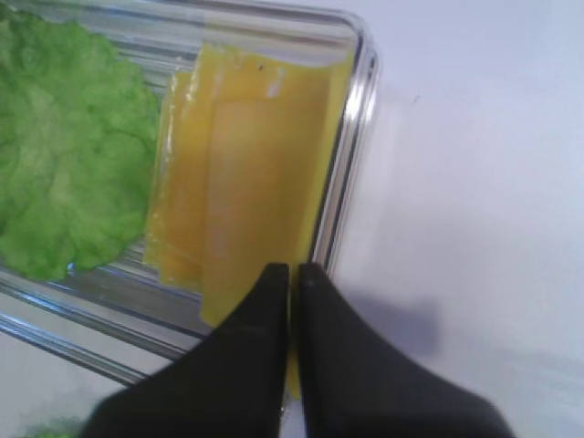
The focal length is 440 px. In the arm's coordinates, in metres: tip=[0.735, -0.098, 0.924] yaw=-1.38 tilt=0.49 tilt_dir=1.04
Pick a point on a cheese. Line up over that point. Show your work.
Cheese: pixel (255, 163)
Spot straight below the gripper: (360, 250)
Error right in the image ~ -0.027 m
Error up in the image ~ 0.038 m
Image right, in the arm's axes = (cos(yaw), sin(yaw)) = (cos(-1.38), sin(-1.38)) = (0.190, -0.982)
Image up, in the arm's axes = (-sin(yaw), cos(yaw)) = (0.982, 0.190)
Move = error right * image right + error up * image up = -0.027 * (0.190, -0.982) + 0.038 * (0.982, 0.190) = (0.032, 0.034) m
Target = tip + move = (0.735, -0.098) + (0.032, 0.034) = (0.767, -0.064) m
Length of the move = sqrt(0.032**2 + 0.034**2) = 0.047 m
Lined up to begin with (within 0.02 m)? 0.047 >= 0.02, so no
